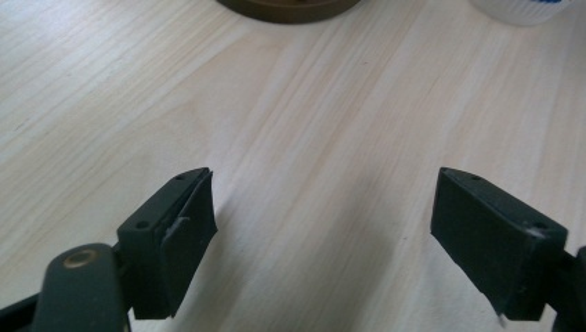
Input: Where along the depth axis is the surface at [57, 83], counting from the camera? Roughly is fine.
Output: 0.13 metres
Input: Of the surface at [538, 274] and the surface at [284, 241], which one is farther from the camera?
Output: the surface at [284, 241]
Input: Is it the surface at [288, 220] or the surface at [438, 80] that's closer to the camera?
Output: the surface at [288, 220]
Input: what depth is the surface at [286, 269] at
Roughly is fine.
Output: 0.11 metres
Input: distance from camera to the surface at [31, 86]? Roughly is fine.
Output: 0.13 metres
